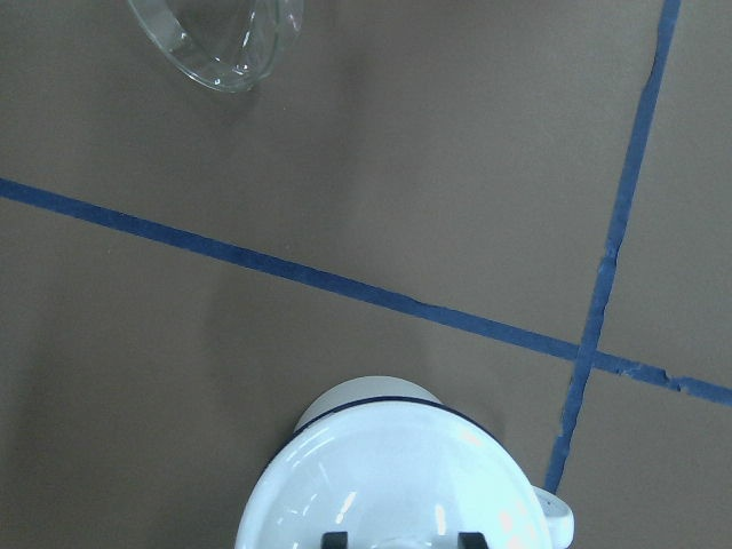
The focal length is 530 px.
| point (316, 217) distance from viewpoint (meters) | 0.292 |
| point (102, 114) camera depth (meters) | 0.291 |
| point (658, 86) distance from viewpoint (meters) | 0.300 |
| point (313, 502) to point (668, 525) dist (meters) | 0.232 |
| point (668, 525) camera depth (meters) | 0.294 |
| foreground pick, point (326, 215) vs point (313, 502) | point (313, 502) |
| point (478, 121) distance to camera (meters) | 0.296 |
